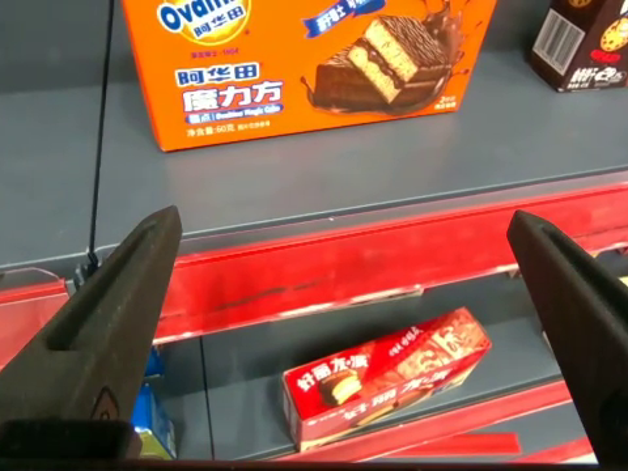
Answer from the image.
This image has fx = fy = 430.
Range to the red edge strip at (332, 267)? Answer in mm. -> It's roughly 212 mm from the lens.
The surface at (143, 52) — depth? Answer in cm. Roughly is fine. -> I'd estimate 19 cm.
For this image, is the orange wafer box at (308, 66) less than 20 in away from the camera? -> Yes
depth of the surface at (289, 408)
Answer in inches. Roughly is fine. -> It's 19 in away.
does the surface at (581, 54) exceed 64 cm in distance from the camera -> No
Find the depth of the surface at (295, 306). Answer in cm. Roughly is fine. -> Around 22 cm.
